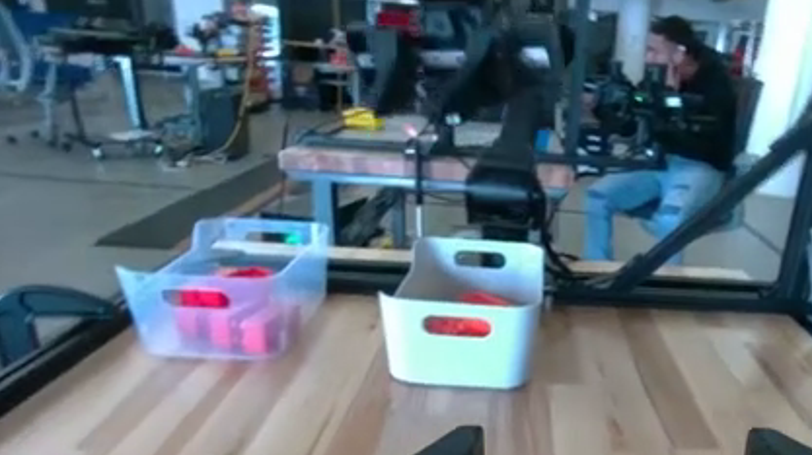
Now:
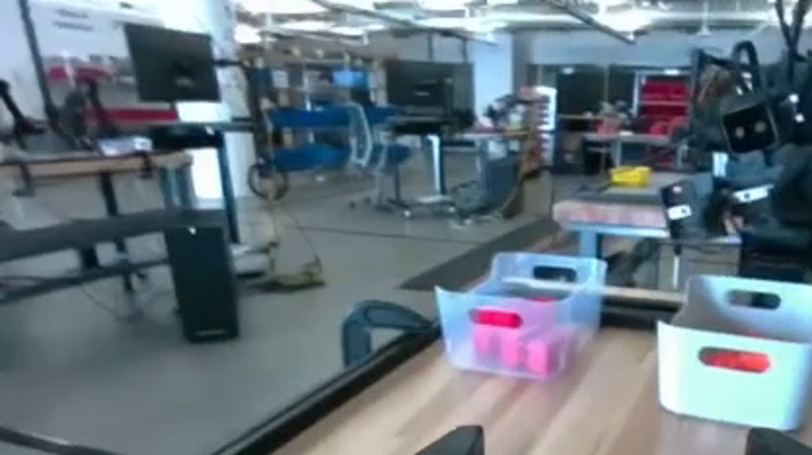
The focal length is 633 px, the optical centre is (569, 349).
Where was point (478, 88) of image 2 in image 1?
[177, 2]
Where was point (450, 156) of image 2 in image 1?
[150, 82]
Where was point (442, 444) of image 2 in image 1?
on the gripper
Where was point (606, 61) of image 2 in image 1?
out of view
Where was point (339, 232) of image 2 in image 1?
out of view
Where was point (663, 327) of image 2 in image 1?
[385, 299]
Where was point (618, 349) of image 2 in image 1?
[347, 317]
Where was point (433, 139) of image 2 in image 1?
[121, 60]
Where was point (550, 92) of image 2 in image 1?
[270, 12]
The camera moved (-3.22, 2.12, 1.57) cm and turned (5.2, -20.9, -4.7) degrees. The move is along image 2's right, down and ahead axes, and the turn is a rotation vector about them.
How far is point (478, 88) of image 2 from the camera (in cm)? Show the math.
Same point in image 1: (177, 2)
Lens distortion: small
Corrected for the turn = (177, 2) rotated by (-5.2, 20.9, 4.7) degrees = (478, 94)
Disparity in y = 94 - 88 = 6 px, too small to triangulate
Estimated depth ≈ 479.3 cm
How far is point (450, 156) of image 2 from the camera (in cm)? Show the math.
Same point in image 1: (150, 82)
Lens distortion: small
Corrected for the turn = (150, 82) rotated by (-5.2, 20.9, 4.7) degrees = (451, 160)
Disparity in y = 160 - 156 = 4 px, too small to triangulate
Estimated depth ≈ 559.7 cm
